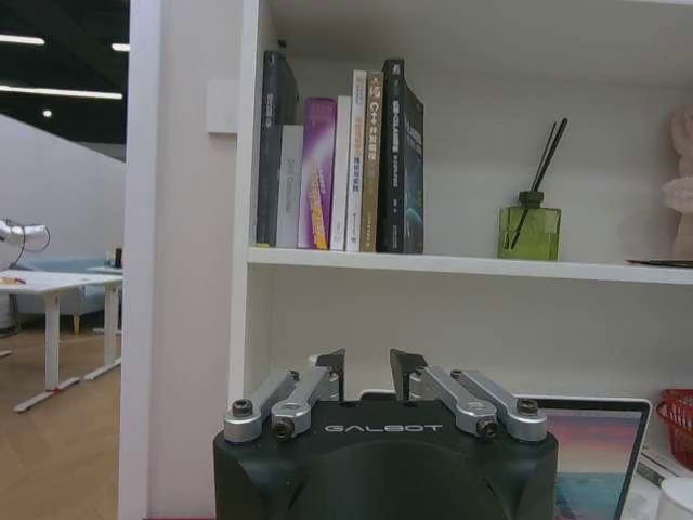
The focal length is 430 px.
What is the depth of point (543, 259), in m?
0.733
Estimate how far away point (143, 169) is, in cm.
72.9
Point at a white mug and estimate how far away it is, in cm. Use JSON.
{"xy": [672, 492], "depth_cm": 47.6}
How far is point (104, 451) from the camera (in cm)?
211.8
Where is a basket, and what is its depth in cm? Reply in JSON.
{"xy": [675, 408], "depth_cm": 73.0}
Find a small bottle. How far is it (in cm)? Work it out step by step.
Location: (531, 238)
Edge pixels: (499, 223), (558, 227)
Span in the image = √((558 − 499)² + (227 − 223)²) = 59 px
Actual span ≈ 9.9 cm
Distance = focal length × actual span / span in the image = 430 × 9.9 / 59 = 72.2 cm
